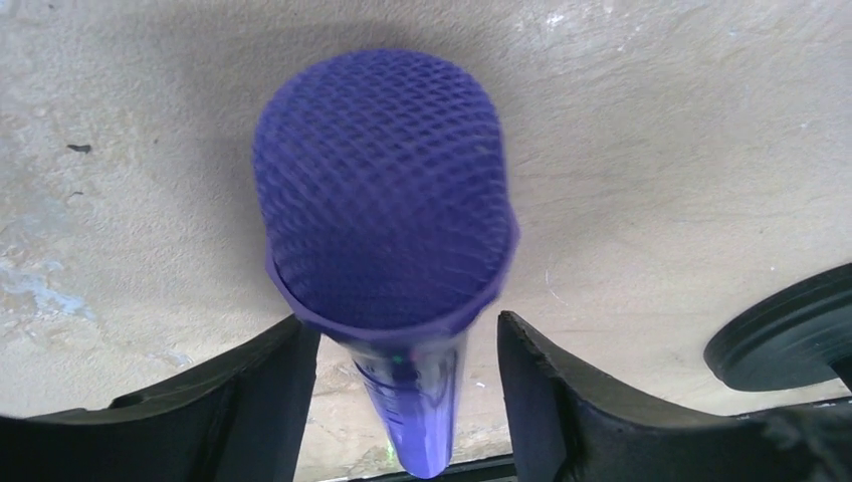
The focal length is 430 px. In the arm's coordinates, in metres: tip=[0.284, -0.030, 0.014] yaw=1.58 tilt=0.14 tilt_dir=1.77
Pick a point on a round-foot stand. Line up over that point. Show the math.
Round-foot stand: at (782, 348)
Spot straight below the gripper: (409, 315)
Offset right in the image ≈ 0.174 m
Offset up in the image ≈ -0.051 m
Image right, in the arm's axes = (cos(yaw), sin(yaw)) = (cos(1.58), sin(1.58)) = (-0.009, 1.000)
Image up, in the arm's axes = (-sin(yaw), cos(yaw)) = (-1.000, -0.009)
Move = offset right · image right + offset up · image up = 0.174 · (-0.009, 1.000) + (-0.051) · (-1.000, -0.009) = (0.049, 0.174) m
New position = tip + move = (0.284, -0.030) + (0.049, 0.174) = (0.333, 0.144) m
Distance to move = √(0.049² + 0.174²) = 0.181 m
Already lined up (within 0.02 m)? 0.181 ≥ 0.02, so no
